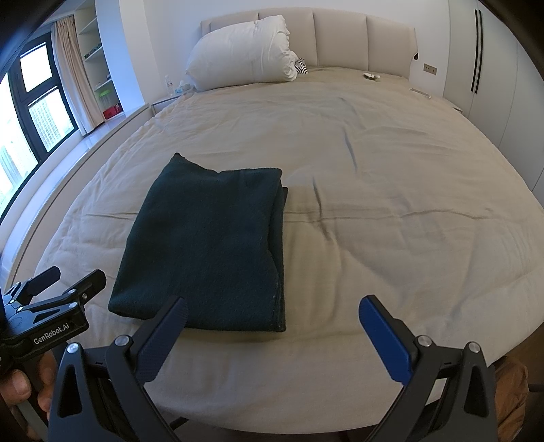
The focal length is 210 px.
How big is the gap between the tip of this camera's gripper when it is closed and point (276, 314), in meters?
0.11

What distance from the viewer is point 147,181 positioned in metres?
0.45

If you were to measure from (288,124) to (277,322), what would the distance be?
552 mm

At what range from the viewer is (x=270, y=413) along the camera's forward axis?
0.16 m

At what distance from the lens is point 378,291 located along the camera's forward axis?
0.23 meters

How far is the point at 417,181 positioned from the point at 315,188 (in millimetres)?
234

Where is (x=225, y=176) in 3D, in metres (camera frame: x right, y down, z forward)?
(-0.092, -0.118, 0.391)

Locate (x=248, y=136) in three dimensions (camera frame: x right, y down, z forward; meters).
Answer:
(-0.069, -0.274, 0.524)

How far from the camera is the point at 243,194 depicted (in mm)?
355

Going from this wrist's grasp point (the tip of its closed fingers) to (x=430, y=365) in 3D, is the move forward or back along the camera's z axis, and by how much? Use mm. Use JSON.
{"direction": "back", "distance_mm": 79}

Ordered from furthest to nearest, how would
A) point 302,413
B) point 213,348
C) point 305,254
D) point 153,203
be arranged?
point 153,203 > point 305,254 > point 213,348 > point 302,413

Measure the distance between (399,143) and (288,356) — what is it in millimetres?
568

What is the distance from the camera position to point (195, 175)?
408 mm

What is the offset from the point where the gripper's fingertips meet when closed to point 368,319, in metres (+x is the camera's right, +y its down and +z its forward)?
(0.049, 0.007, -0.031)

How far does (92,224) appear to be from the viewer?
0.38 metres

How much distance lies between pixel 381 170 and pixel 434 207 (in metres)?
0.14

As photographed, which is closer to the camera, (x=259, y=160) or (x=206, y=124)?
(x=259, y=160)

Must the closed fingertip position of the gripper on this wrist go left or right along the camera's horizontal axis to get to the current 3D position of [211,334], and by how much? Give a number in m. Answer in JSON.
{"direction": "left", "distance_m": 0.074}

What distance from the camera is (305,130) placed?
0.53 m

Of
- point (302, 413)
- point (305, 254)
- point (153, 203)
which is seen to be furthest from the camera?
point (153, 203)

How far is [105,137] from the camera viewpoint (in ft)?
3.83

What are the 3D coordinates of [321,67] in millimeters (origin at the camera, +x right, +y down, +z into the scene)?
(426, -1495, 1368)

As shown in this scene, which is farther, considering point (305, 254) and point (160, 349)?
point (305, 254)

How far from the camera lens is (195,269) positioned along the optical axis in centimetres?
27.4

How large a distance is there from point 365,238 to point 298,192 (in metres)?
0.14

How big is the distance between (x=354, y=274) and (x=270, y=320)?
120mm
